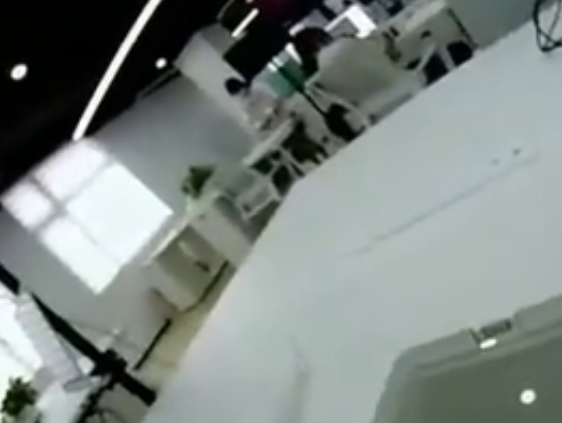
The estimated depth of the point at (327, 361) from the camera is 0.445 metres.
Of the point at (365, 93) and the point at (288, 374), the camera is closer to the point at (288, 374).
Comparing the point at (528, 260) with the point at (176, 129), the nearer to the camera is the point at (528, 260).
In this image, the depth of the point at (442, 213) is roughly 0.504 metres.
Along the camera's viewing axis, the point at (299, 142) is 4.143 metres out.
